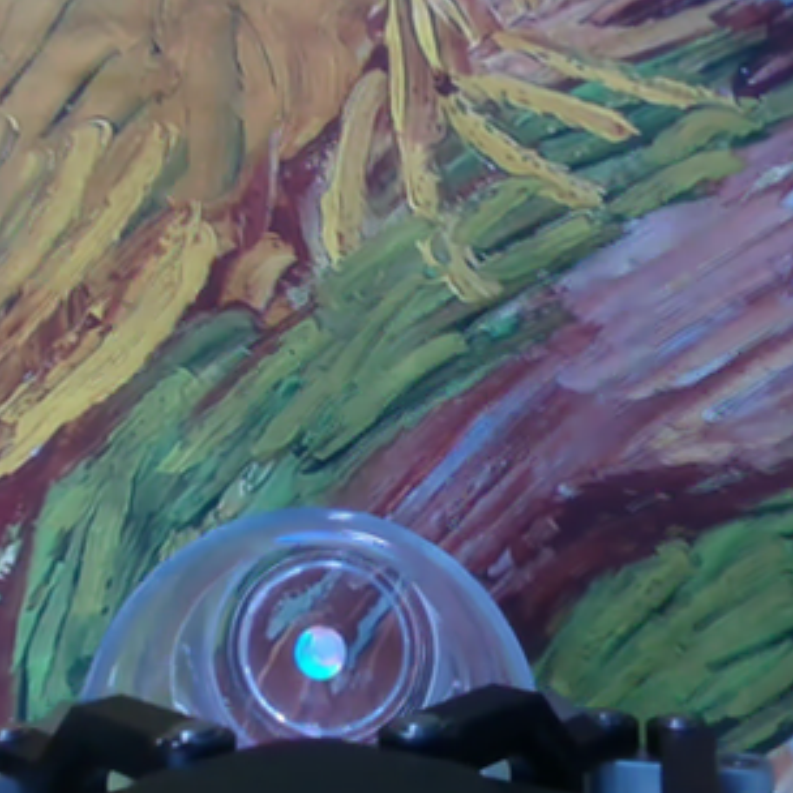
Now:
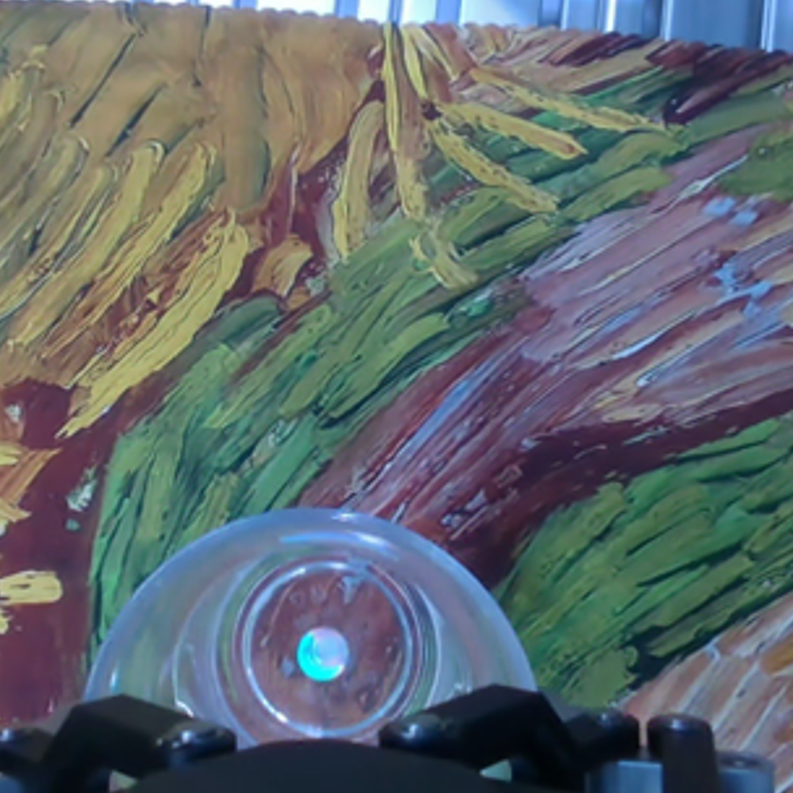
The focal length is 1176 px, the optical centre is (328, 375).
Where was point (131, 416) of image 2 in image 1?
[67, 458]
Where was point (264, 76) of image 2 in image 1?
[239, 40]
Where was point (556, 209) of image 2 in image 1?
[602, 203]
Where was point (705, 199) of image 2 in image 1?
[785, 190]
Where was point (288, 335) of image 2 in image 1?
[264, 357]
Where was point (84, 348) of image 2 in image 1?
[9, 375]
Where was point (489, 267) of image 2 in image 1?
[516, 276]
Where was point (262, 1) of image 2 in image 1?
out of view
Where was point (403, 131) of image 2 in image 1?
[410, 109]
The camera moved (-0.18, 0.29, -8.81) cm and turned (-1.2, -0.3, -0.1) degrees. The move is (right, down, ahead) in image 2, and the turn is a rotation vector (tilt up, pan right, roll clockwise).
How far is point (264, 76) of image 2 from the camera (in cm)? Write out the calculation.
Same point in image 1: (239, 40)
Lens distortion: small
Without the rotation = (239, 40) rotated by (1.2, 0.3, 0.1) degrees = (245, 13)
Parallax in y = 13 − 76 = -63 px
Pixels from centre = 13 − 375 = -362 px
Depth = (focal length × move down − pixels from centre × move ahead) ÷ parallax = (1176 × 0.29 − (-362) × (-8.81)) ÷ (-63) = (341.04 − 3189.22) ÷ (-63) = -2848.18 ÷ (-63) = 45.2 cm
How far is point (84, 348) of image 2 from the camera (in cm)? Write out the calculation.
Same point in image 1: (9, 375)
Lens distortion: small
Without the rotation = (9, 375) rotated by (1.2, 0.3, 0.1) degrees = (16, 350)
Parallax in x = 16 − 84 = -68 px
Pixels from centre = 16 − 328 = -312 px
Depth = (focal length × move right − pixels from centre × move ahead) ÷ parallax = (1176 × (-0.18) − (-312) × (-8.81)) ÷ (-68) = (-211.68 − 2748.72) ÷ (-68) = -2960.4 ÷ (-68) = 43.5 cm
